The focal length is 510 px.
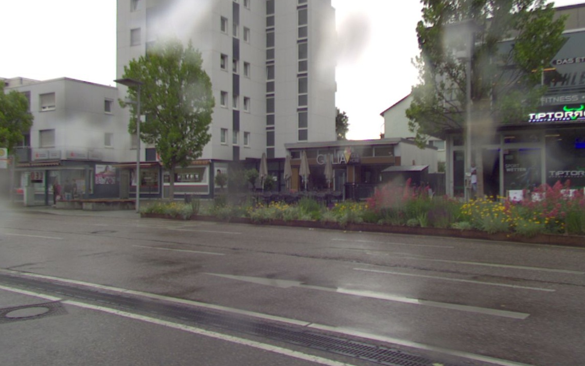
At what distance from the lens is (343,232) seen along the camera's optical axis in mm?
13845

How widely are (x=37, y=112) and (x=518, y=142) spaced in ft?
113

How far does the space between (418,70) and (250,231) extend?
10020mm

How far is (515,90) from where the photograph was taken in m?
18.0

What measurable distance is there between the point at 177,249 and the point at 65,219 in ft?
42.3

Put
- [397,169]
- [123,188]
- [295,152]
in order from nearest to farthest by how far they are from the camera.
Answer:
[397,169]
[295,152]
[123,188]

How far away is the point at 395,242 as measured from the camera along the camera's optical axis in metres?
11.4

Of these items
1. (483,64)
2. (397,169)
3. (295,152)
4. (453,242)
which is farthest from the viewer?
(295,152)

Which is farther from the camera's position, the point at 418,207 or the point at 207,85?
the point at 207,85

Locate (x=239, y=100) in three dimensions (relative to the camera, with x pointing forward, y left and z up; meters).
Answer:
(40.51, 4.22, 6.37)

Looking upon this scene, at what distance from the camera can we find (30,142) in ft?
131

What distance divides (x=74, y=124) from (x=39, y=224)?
22.7m

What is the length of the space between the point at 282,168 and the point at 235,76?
311 inches

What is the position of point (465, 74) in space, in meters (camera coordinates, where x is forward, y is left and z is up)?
(19.11, -6.42, 3.93)

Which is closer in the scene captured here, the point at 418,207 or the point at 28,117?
the point at 418,207

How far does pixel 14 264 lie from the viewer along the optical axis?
9465 millimetres

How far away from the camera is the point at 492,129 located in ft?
72.4

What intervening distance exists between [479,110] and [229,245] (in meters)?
11.8

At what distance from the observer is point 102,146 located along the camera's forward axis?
135ft

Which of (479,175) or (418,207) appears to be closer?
(418,207)

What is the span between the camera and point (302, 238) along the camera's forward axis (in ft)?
41.6

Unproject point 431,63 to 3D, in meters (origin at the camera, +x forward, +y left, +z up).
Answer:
(19.90, -5.38, 4.50)

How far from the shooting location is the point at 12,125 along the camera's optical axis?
33779 mm
